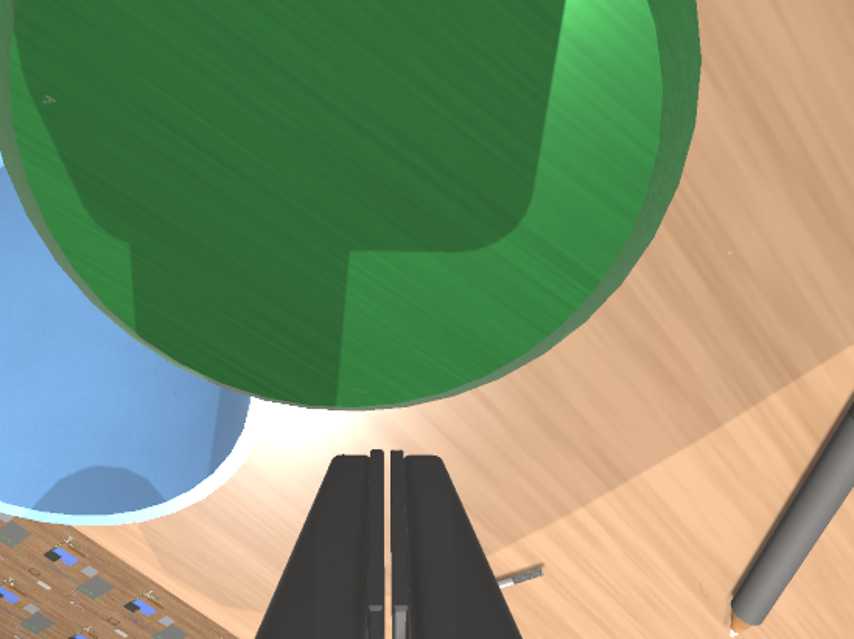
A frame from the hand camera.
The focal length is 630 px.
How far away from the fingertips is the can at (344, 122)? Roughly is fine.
Measured from the fingertips, the can at (344, 122) is 8 cm away.
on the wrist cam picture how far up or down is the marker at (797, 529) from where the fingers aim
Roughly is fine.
Relative to where the jaws point in the wrist view, the marker at (797, 529) is 11 cm down.
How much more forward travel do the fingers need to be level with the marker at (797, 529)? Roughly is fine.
Along the gripper's pointing direction, the marker at (797, 529) lies ahead of the fingertips by 8 cm.
